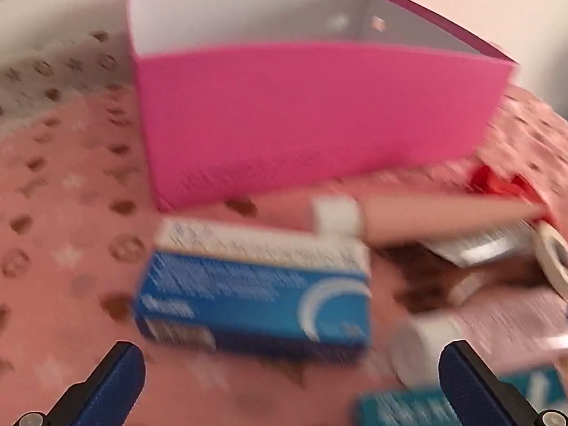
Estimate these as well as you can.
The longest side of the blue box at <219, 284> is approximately 0.105 m.
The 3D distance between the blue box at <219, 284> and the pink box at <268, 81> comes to 0.108 m.
